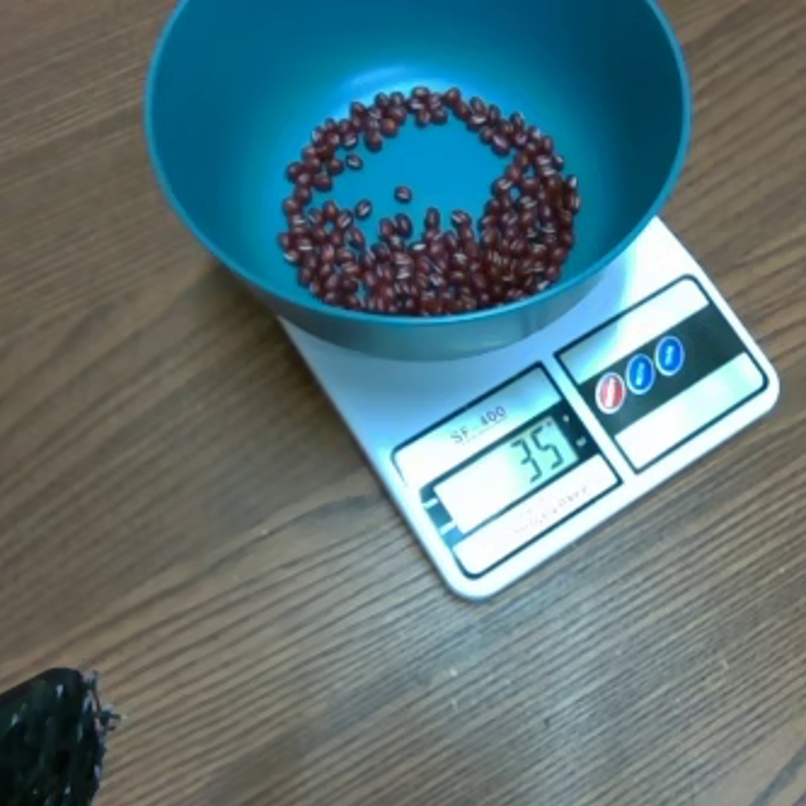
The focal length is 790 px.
Q: For the fingers to point straight at the blue bowl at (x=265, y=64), how much horizontal and vertical travel is needed in inches? Tell me briefly.
A: Roughly 3.1 inches left and 2.7 inches up.
Q: What distance along the pointing axis separates the jaws from the blue bowl in inches? Tell me briefly.
A: Still 9.5 inches.
Q: 20 inches forward along the gripper axis — would that still leave it short of the white scale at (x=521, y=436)? True or false?
A: False
Q: teleop check: sideways distance from claw to the white scale in inches? Tell me briefly.
A: Just about 0.5 inches right.
